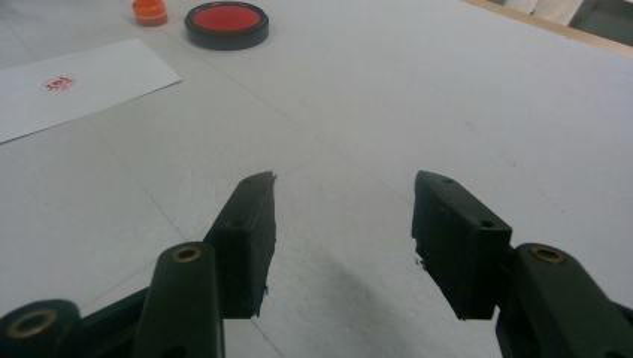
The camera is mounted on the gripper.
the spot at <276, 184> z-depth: 167mm
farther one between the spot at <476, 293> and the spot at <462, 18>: the spot at <462, 18>
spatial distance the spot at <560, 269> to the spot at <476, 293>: 18mm
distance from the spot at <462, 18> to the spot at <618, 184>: 228mm
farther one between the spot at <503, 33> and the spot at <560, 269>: the spot at <503, 33>
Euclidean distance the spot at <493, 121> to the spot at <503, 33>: 158mm
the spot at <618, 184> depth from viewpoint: 182mm
